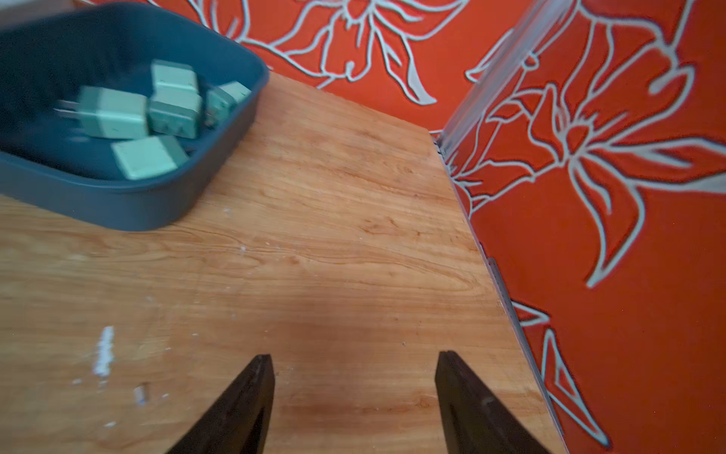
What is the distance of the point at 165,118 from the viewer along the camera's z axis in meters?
0.25

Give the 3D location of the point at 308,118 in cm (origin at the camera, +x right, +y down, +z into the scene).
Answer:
(-7.2, -14.8, 39.5)

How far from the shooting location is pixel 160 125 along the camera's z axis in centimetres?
25.4

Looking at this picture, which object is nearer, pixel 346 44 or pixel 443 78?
pixel 346 44

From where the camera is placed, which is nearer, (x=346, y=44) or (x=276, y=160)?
(x=276, y=160)

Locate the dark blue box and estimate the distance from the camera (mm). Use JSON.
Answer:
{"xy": [117, 212], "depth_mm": 174}

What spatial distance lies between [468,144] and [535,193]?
191 mm

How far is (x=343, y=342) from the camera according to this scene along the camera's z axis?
21.7cm

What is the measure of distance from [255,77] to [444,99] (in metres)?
0.38

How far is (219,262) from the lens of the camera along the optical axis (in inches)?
8.51

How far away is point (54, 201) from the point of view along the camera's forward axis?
170 millimetres

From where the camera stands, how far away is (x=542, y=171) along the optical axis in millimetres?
375

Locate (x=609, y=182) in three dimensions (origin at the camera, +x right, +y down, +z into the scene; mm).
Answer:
(299, -42, 298)

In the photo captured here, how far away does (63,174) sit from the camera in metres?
0.15

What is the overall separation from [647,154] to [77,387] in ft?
1.68

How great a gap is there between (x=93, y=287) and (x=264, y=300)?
0.365 feet

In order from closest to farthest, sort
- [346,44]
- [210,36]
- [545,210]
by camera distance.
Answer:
[210,36] → [545,210] → [346,44]

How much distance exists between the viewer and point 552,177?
360 millimetres
